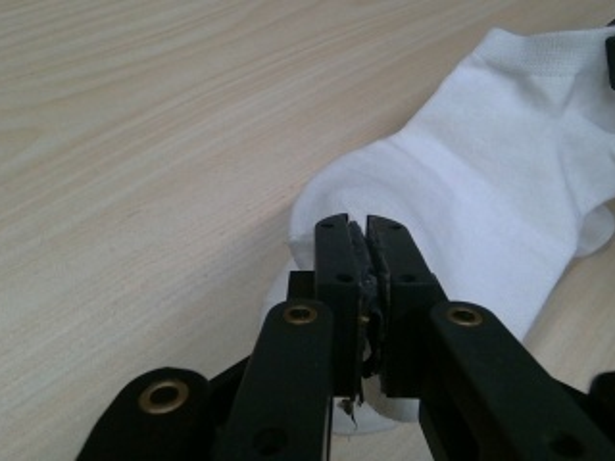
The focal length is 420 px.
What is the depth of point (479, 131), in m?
0.170
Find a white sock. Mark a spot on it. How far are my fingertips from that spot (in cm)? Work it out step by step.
Where the fingertips would meet: at (358, 258), depth ≈ 11.4 cm
White sock: at (502, 168), depth ≈ 16.7 cm
Ahead = object depth - fingertip depth = 16.7 - 11.4 = 5.3 cm
Right of the fingertips ≈ 6.2 cm
Down from the fingertips ≈ -3.3 cm
Total distance = √(ahead² + right² + down²) = √(5.3² + 6.2² + (-3.3)²) = 8.8 cm
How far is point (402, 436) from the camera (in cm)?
14.5
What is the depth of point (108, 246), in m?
0.159
